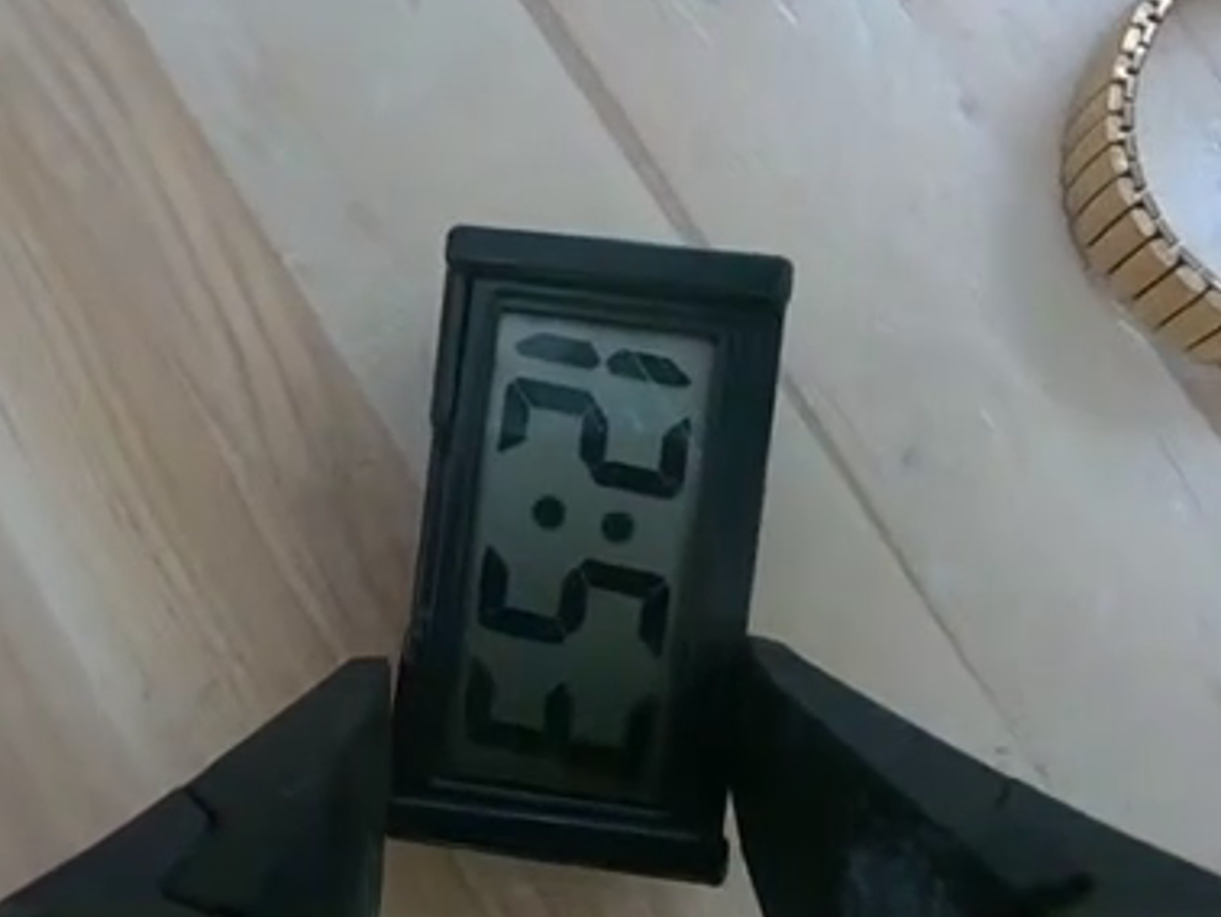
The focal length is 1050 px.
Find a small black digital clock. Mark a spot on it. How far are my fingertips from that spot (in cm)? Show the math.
Where the fingertips would meet: pixel (568, 693), depth: about 11.0 cm
Small black digital clock: pixel (595, 550), depth: about 10.6 cm
Ahead = object depth - fingertip depth = 10.6 - 11.0 = -0.4 cm
Right of the fingertips: about 0.2 cm
Down from the fingertips: about -1.5 cm
Total distance = sqrt(ahead^2 + right^2 + down^2) = sqrt((-0.4)^2 + 0.2^2 + (-1.5)^2) = 1.6 cm
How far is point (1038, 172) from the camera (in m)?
0.134
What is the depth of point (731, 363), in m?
0.107
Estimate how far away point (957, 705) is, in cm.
12.2
